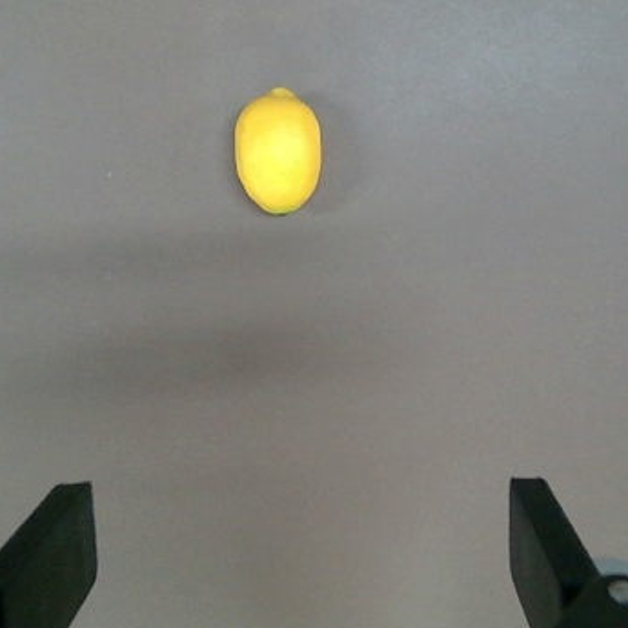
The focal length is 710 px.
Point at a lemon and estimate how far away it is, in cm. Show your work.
Position in the image: (277, 128)
Opposite edges: (278, 88), (278, 213)
Size in pixels = 213 - 88 = 125 px
True size: about 9.1 cm
Depth = focal length * true size / size in pixels = 710 * 9.1 / 125 = 51.7 cm
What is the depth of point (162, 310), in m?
0.569
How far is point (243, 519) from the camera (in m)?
0.593
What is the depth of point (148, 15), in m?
0.537
